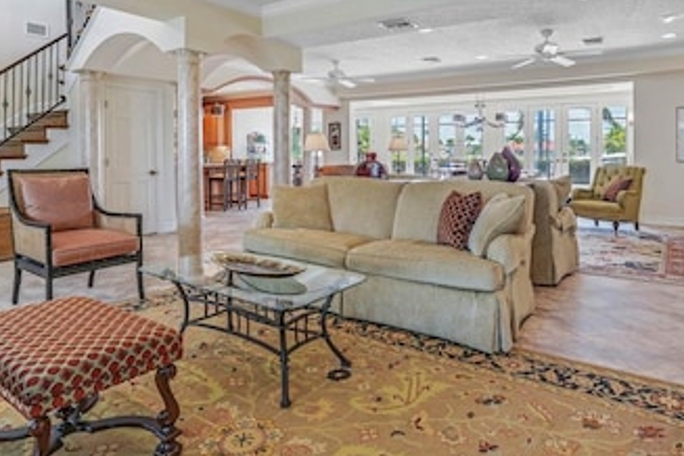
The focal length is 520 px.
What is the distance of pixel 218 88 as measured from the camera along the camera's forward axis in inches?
438

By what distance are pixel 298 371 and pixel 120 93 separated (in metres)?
5.51

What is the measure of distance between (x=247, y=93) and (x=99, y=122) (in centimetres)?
548

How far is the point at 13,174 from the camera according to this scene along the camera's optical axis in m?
4.29

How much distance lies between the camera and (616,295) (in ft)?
13.6

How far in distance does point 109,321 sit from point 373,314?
1.80m

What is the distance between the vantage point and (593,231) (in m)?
7.67

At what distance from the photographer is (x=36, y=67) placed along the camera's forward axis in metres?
7.01

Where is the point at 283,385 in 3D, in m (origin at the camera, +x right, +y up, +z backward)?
(-0.26, -0.70, -2.45)

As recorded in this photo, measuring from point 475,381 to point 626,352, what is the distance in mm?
1035

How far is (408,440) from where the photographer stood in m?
2.17

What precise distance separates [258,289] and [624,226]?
722 centimetres

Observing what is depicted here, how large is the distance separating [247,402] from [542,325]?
2.05 metres

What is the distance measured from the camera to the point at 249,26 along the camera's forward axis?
17.6 feet

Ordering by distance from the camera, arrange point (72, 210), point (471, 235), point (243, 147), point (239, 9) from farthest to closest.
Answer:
1. point (243, 147)
2. point (239, 9)
3. point (72, 210)
4. point (471, 235)

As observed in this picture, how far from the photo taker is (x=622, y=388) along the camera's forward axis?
2566mm

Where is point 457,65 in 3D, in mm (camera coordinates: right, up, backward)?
(2007, 2843, -8614)

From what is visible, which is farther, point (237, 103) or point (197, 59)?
point (237, 103)

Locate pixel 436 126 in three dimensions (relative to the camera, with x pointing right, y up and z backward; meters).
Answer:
(2.20, 2.40, -11.64)

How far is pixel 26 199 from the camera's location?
4.27 meters

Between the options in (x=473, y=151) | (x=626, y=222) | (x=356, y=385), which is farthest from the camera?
(x=473, y=151)

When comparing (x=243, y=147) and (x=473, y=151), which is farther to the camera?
(x=243, y=147)

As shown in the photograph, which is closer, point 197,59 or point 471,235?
point 471,235
